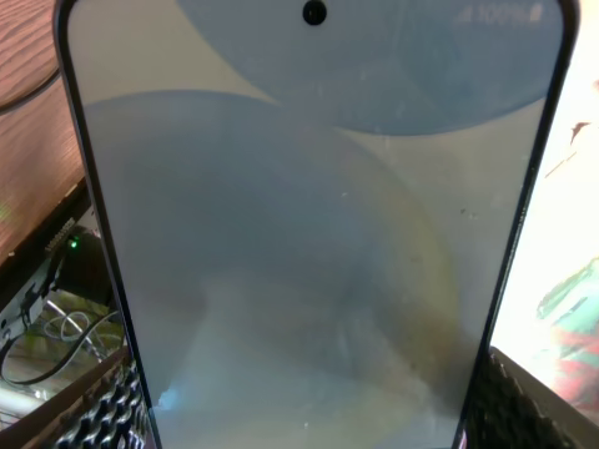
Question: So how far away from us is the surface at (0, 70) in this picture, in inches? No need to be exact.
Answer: The camera is 10 in from the surface at (0, 70).

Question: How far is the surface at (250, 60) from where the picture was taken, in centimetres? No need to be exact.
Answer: Roughly 6 cm.

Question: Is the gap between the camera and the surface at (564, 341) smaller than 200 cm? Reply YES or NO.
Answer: YES.

